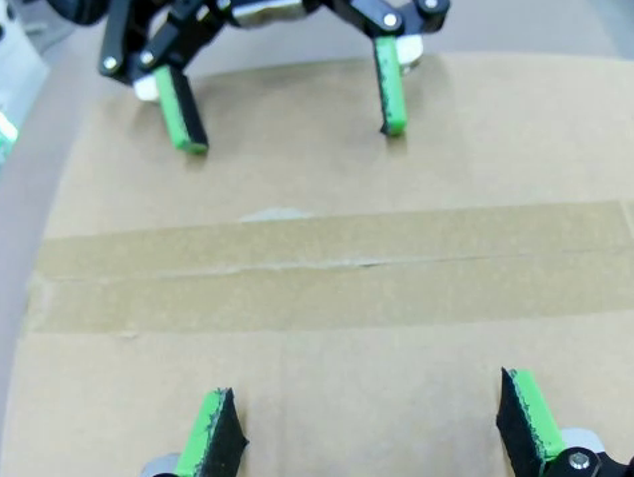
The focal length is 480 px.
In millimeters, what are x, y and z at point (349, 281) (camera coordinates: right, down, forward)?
(11, 15, 171)

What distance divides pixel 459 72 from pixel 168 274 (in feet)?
0.54

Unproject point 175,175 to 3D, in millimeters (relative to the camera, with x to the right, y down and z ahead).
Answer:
(-64, -29, 213)

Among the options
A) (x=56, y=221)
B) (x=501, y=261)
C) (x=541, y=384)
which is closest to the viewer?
(x=541, y=384)

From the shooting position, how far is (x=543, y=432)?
9.9cm

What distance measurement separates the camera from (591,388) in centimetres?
13.6

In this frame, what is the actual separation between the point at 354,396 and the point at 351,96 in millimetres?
139

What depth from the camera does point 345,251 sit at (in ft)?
0.58

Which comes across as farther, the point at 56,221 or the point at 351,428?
the point at 56,221

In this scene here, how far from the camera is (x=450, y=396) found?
0.14 metres

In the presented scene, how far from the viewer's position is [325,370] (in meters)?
0.15

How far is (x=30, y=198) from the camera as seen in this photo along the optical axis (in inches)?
15.05

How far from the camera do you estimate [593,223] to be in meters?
0.17

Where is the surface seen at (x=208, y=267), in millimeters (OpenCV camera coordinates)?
(-41, 11, 183)

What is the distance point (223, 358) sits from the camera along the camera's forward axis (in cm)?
16.2

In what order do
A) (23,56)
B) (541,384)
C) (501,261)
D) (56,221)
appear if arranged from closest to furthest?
(541,384) < (501,261) < (56,221) < (23,56)

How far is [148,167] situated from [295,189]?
7.5cm

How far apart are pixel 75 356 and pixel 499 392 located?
156mm

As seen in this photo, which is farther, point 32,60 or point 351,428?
point 32,60

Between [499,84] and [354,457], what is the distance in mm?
178

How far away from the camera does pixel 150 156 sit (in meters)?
0.22

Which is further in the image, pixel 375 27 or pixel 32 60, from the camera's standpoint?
pixel 32 60

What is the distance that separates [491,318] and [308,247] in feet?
0.23
